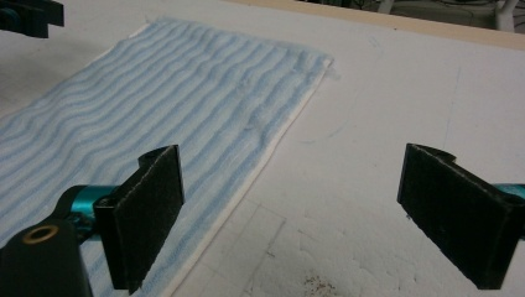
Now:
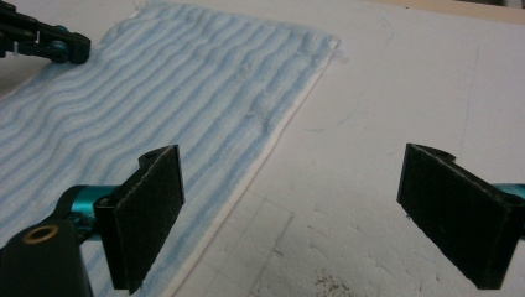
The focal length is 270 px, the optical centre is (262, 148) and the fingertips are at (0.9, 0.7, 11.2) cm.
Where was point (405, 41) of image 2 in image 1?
[393, 61]
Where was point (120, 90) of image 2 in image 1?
[128, 103]
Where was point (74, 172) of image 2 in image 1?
[84, 179]
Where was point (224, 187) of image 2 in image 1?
[223, 194]
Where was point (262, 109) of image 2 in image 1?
[260, 122]
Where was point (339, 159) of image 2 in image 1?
[329, 169]
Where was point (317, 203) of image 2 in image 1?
[307, 210]
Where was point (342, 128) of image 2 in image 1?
[332, 140]
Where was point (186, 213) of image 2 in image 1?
[187, 218]
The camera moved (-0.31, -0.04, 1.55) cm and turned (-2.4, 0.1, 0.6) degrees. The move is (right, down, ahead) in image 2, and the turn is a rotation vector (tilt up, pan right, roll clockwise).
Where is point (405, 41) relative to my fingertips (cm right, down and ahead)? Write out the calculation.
Same point in image 1: (393, 61)
Lens distortion: small
Corrected for the turn = (393, 61) rotated by (2.4, -0.1, -0.6) degrees = (393, 47)
Shift in x = 393 − 405 = -12 px
Pixels from centre = 393 − 262 = 131 px
Depth = (focal length × move right − pixels from centre × move ahead) / shift = (270 × (-0.31) − 131 × 1.55) / (-12) = (-83.7 − 203.05) / (-12) = -286.75 / (-12) = 23.9 cm
Right of the camera = (x − centre x) × depth / focal length = (405 − 262) × 23.9 / 270 = 12.7 cm
Down from the camera = (y − centre y) × depth / focal length = (41 − 148) × 23.9 / 270 = -9.5 cm
From the fingertips = (right, down, depth) − fingertips = (12.7, -9.5, 23.9) − (0.9, 0.7, 11.2) = (11.8, -10.2, 12.7) cm
Between the fingers? no
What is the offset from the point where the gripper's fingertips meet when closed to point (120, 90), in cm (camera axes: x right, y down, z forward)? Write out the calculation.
Same point in image 1: (128, 103)
Lens distortion: small
Corrected for the turn = (128, 103) rotated by (2.4, -0.1, -0.6) degrees = (126, 93)
Shift in x = 126 − 120 = 6 px, too small to triangulate
Depth by eye ≈ 24.4 cm
Right of the camera = (x − centre x) × depth / focal length = (120 − 262) × 24.4 / 270 = -12.8 cm
Down from the camera = (y − centre y) × depth / focal length = (90 − 148) × 24.4 / 270 = -5.2 cm
From the fingertips = (right, down, depth) − fingertips = (-12.8, -5.2, 24.4) − (0.9, 0.7, 11.2) = (-13.7, -5.9, 13.2) cm
Between the fingers? no
